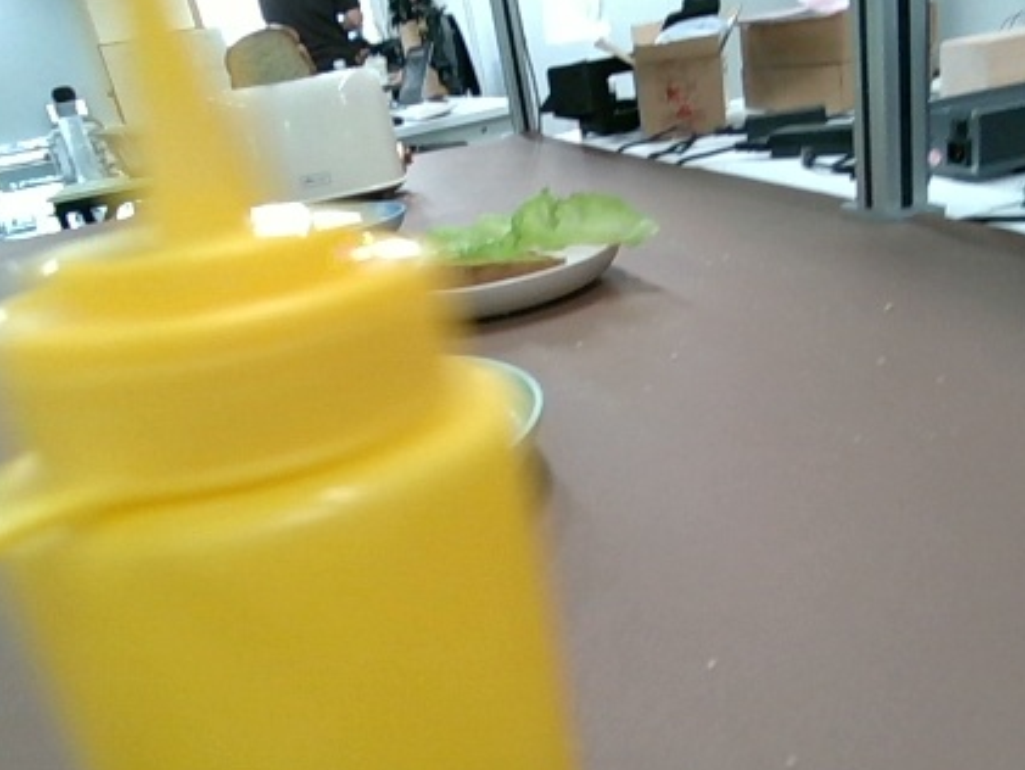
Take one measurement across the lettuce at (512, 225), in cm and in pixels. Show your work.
True span: about 14.4 cm
Opposite edges: (428, 236), (636, 211)
Apparent span = sqrt((636 - 428)^2 + (236 - 211)^2) = 209 px
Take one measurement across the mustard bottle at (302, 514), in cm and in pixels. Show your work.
True span: about 3.8 cm
Opposite edges: (49, 670), (499, 393)
Apparent span = sqrt((499 - 49)^2 + (670 - 393)^2) = 528 px
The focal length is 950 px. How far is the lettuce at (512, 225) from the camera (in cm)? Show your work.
Distance from the camera = focal length * true span / apparent span = 950 * 14.4 / 209 = 65.5 cm
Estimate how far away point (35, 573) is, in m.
0.06
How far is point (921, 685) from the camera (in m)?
0.24
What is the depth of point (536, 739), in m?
0.07
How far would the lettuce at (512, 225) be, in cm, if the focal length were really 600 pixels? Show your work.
Distance from the camera = focal length * true span / apparent span = 600 * 14.4 / 209 = 41.3 cm
